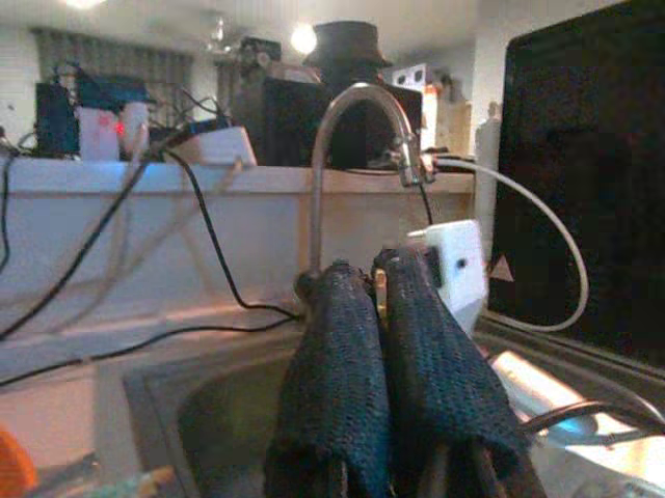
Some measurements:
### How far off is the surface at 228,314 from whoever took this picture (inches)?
23.1 inches.

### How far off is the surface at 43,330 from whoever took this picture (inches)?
18.7 inches.

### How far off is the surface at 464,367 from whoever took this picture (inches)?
2.4 inches.

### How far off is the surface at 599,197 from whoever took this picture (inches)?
21.9 inches.

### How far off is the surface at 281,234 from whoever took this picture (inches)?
23.8 inches.

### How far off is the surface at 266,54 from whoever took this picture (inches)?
30.5 inches.

